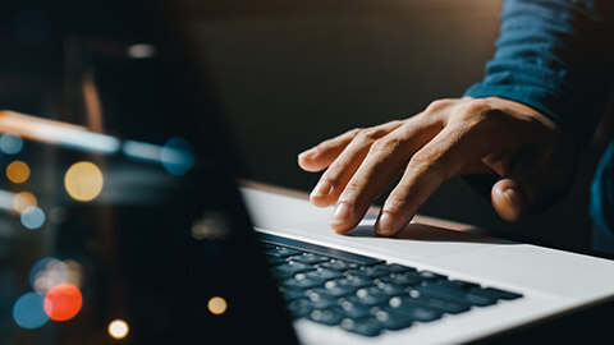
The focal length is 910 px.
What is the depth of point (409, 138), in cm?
69.2
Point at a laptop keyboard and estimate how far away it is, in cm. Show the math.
Position in the image: (366, 289)
Opposite edges: (271, 271), (519, 297)
Span in pixels = √((519 - 271)² + (297 - 271)²) = 249 px
True span ≈ 13.0 cm
Depth = focal length × true span / span in pixels = 910 × 13.0 / 249 = 47.5 cm
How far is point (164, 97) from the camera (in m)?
0.462
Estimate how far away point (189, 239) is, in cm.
43.0
